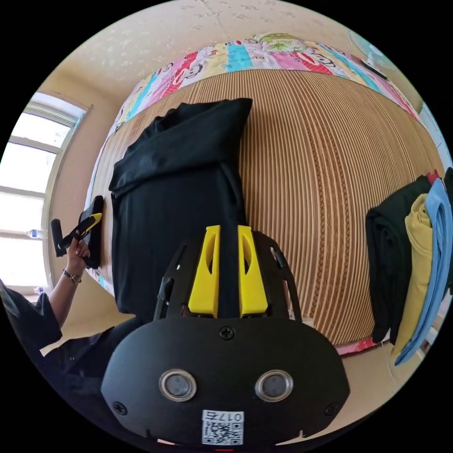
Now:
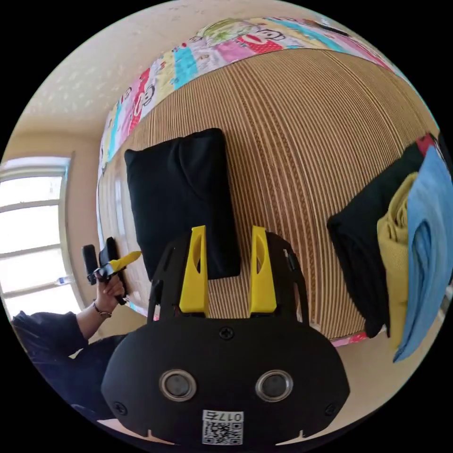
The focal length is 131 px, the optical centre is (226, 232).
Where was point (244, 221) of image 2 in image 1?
[290, 196]
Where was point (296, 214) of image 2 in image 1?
[339, 202]
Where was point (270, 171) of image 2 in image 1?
[320, 159]
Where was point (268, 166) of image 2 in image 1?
[319, 156]
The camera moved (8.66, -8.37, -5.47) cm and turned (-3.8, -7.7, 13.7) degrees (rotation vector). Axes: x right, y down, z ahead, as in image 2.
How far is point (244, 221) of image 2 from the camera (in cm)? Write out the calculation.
Match in image 1: (290, 196)
Lens distortion: too large to triangulate
Depth ≈ 24.4 cm
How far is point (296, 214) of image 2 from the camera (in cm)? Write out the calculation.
Match in image 1: (339, 202)
Lens distortion: too large to triangulate
Depth ≈ 20.4 cm
